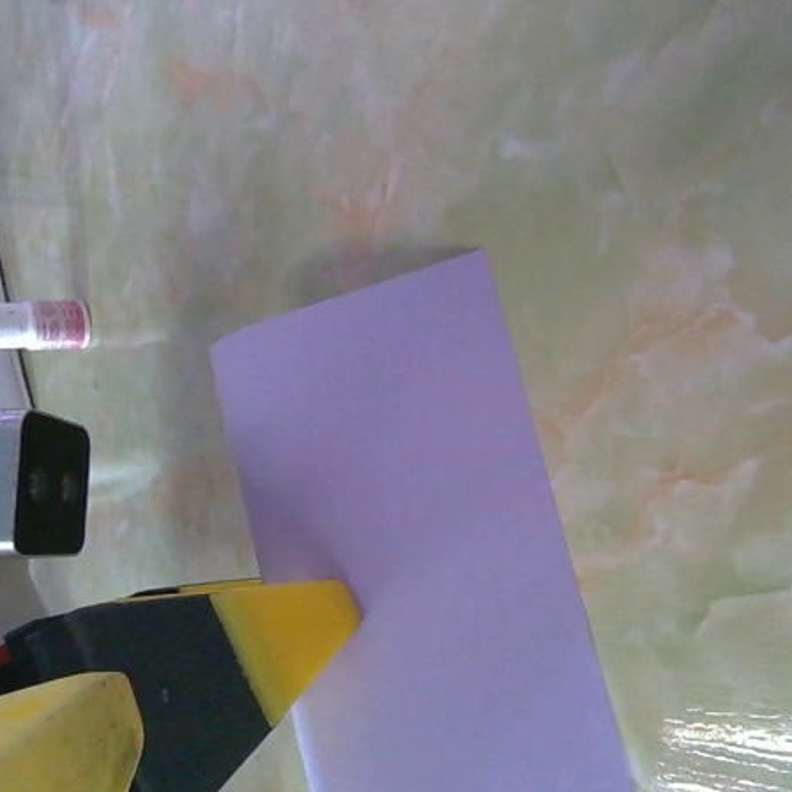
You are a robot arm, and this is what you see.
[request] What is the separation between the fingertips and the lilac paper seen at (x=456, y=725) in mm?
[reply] 126 mm
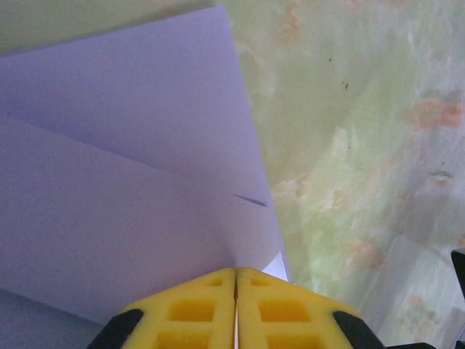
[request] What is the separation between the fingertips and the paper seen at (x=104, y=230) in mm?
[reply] 46 mm
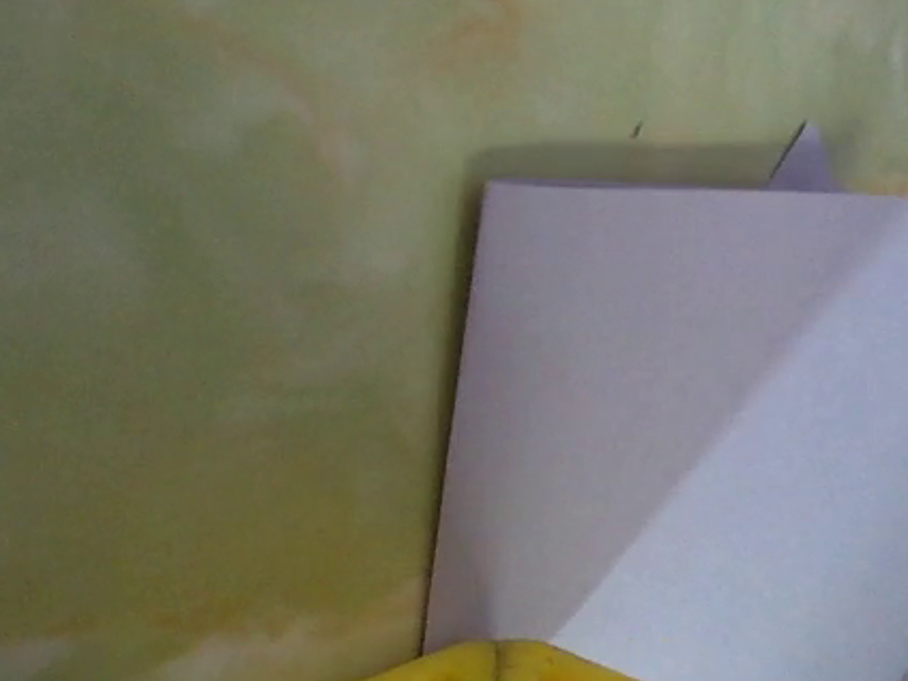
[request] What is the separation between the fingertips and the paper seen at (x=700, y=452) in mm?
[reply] 34 mm
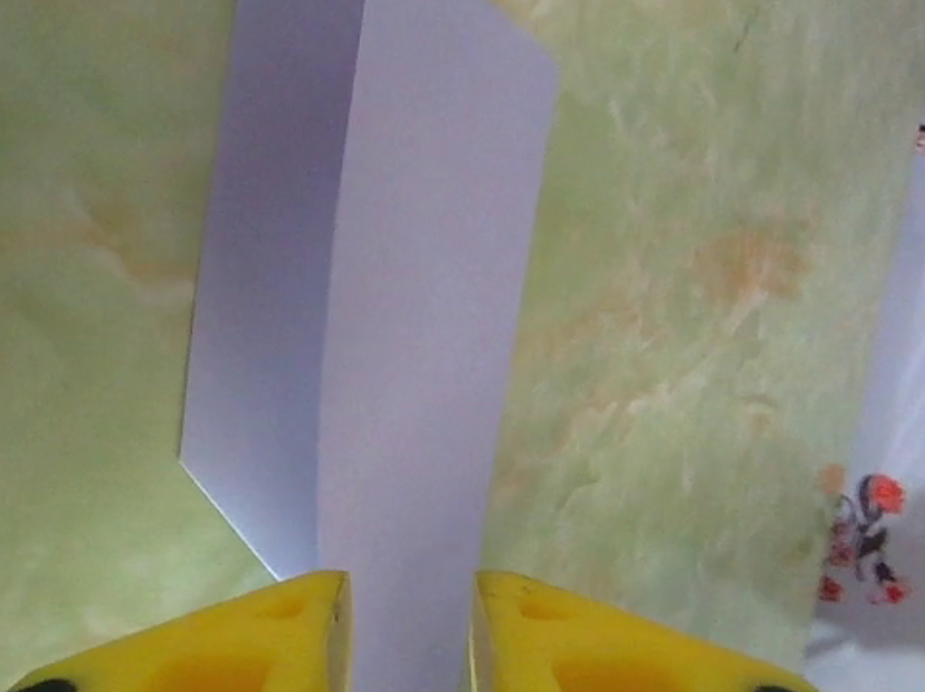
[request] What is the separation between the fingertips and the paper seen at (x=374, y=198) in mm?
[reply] 86 mm
